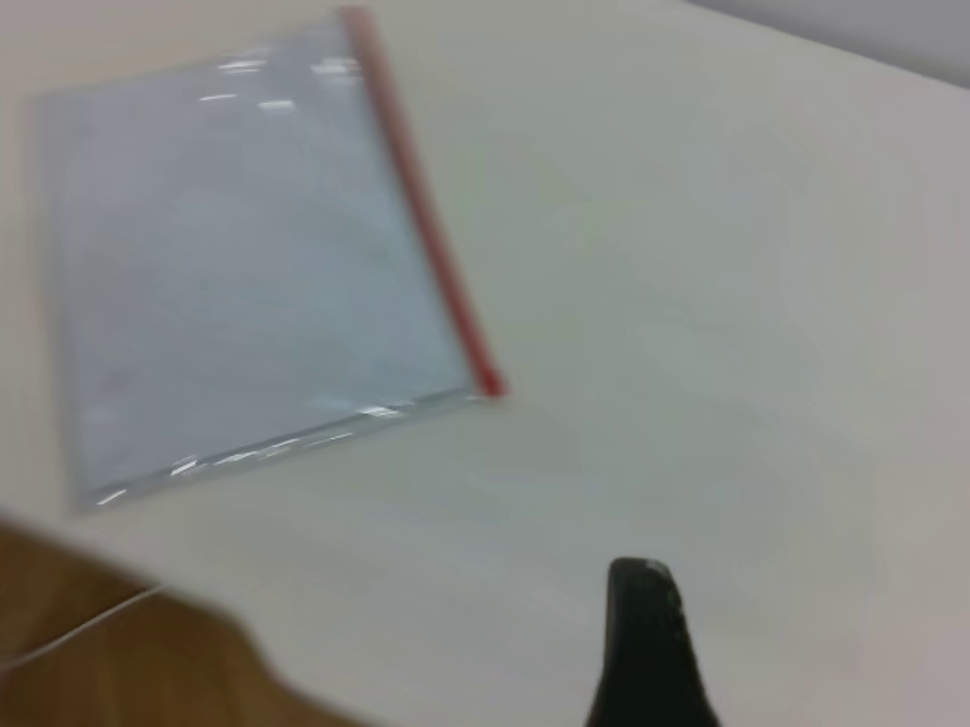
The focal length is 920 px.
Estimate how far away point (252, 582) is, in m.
0.473
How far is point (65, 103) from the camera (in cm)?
64.1
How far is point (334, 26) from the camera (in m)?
0.700
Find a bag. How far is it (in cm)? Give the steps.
Pixel: (243, 274)
Endpoints: (52, 307), (428, 200)
Apparent span = √((428 - 52)² + (307 - 200)²) = 391 px
Actual span ≈ 24.1 cm
Distance from the camera = focal length × actual span / apparent span = 920 × 24.1 / 391 = 56.7 cm
